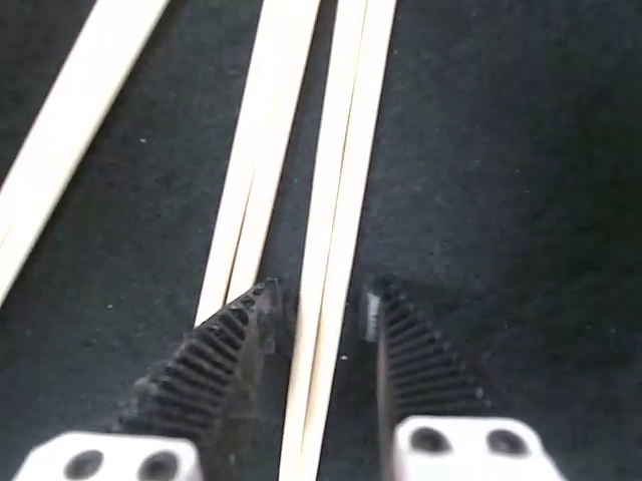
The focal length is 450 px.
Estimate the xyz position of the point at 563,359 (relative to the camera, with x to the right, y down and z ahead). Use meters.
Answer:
(0.069, 0.035, 0.127)

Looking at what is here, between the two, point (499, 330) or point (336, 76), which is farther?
point (499, 330)

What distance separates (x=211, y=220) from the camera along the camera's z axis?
0.369ft

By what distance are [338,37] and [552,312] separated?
8.9 cm

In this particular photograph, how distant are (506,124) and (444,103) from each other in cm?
1.5

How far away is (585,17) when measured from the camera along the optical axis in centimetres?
9.9

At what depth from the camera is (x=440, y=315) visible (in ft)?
0.401

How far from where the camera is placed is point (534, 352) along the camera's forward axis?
0.415 ft

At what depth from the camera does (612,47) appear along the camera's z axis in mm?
101

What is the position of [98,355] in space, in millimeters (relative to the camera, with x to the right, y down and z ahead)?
(-59, 33, 125)

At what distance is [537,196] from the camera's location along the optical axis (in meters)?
0.112

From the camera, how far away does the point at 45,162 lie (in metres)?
0.107

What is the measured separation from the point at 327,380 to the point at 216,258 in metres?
0.046

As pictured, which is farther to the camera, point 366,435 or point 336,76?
point 366,435

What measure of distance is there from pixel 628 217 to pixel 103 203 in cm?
13.0

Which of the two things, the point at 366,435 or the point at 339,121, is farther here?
the point at 366,435

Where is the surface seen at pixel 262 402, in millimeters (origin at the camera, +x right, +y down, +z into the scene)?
(-15, 48, 130)

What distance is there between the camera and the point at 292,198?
0.111 metres

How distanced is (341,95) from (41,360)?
0.106 metres

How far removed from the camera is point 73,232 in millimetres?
113

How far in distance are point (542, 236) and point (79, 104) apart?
0.115 m
